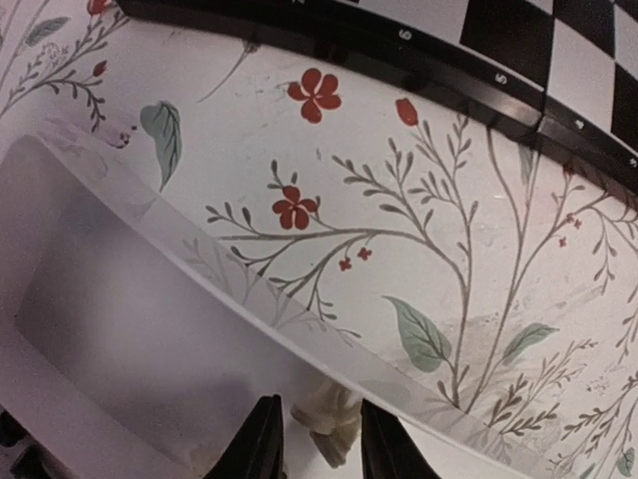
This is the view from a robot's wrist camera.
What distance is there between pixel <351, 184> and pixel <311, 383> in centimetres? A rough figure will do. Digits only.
6

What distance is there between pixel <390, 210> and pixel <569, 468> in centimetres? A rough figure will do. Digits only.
16

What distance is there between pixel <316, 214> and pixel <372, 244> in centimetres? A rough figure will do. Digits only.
2

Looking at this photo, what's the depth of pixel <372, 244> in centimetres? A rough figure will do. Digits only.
11

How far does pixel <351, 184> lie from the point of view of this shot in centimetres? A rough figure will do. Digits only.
11

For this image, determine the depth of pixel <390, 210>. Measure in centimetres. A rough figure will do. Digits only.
11

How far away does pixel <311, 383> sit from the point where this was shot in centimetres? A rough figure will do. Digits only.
11

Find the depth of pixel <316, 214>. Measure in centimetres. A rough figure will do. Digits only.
11

